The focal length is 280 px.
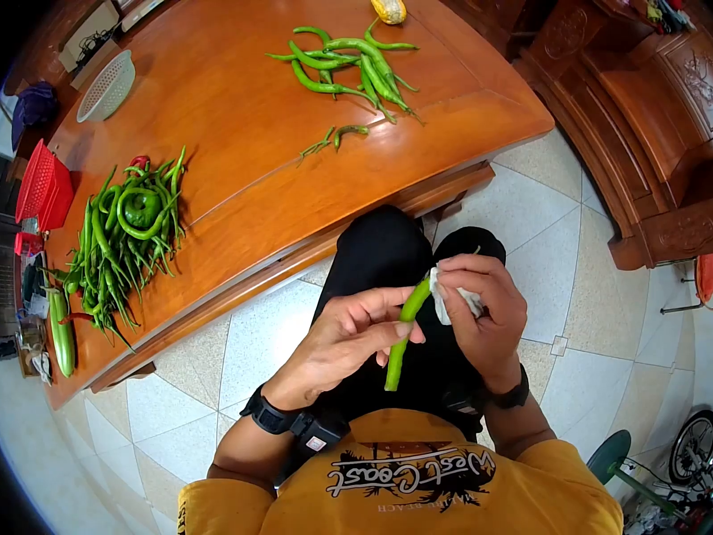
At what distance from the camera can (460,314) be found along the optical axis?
0.707 feet

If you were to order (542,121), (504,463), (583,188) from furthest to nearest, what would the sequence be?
(583,188)
(542,121)
(504,463)

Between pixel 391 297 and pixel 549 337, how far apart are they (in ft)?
2.86

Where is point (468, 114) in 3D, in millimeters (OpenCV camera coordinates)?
(132, -188, 278)

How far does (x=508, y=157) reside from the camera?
83.3 centimetres

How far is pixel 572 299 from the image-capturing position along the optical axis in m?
0.78

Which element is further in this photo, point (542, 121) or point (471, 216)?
point (471, 216)

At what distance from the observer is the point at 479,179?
0.49 meters

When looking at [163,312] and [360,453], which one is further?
[163,312]

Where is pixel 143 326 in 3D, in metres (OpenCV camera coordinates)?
(-0.296, 0.079, 0.288)

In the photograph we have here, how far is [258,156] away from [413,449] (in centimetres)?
36.9

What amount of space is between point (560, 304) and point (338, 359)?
37.41 inches

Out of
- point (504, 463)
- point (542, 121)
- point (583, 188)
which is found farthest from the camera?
point (583, 188)

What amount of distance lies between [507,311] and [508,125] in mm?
241

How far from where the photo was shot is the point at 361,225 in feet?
1.30

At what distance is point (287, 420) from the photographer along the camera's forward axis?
228 millimetres

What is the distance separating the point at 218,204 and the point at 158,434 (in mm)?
1200

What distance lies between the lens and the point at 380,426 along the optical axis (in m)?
0.32

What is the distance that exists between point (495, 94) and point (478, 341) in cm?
31.3

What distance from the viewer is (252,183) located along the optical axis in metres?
0.29

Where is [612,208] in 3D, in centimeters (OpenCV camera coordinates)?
(99.4, -23.9, 70.4)

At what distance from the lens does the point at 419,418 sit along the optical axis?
34.0 cm

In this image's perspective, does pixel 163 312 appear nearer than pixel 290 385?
No
